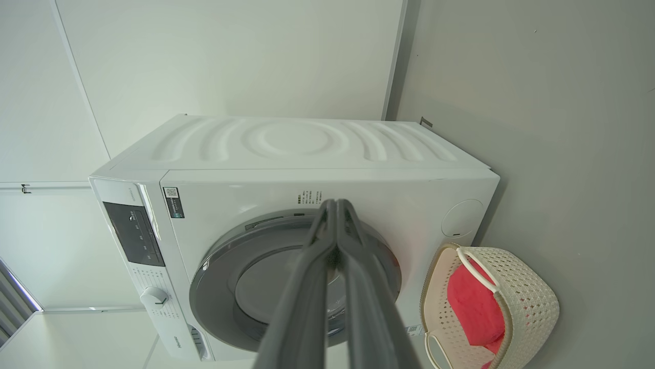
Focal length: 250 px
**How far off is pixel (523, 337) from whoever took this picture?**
0.379 metres

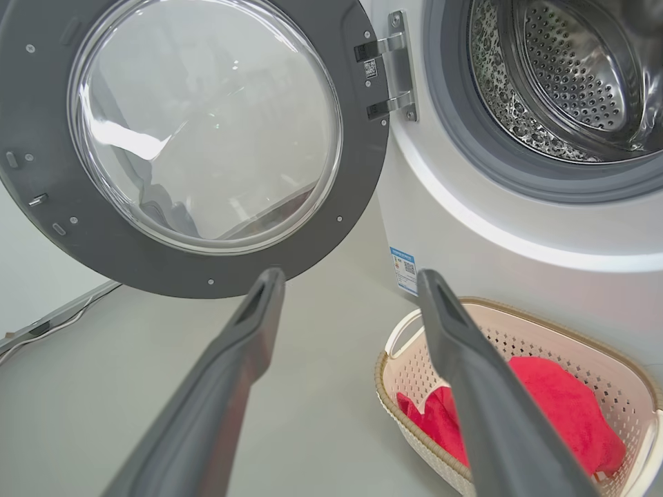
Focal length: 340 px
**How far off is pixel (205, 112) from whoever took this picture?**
0.383 metres

